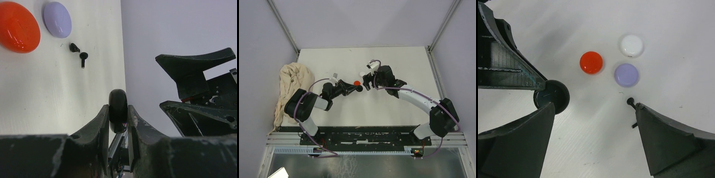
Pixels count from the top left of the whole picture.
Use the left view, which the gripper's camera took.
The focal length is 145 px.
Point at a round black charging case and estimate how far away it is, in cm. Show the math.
Location: (118, 111)
Edges: (118, 89), (118, 133)
Span in the image = 133 - 89 = 44 px
True span: about 4.6 cm
Distance from the camera = focal length * true span / span in the image = 145 * 4.6 / 44 = 15.2 cm
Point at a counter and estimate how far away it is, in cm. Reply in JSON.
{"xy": [44, 92], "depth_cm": 19.9}
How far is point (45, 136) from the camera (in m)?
0.035
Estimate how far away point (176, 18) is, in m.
0.688
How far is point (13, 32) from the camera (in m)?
0.135
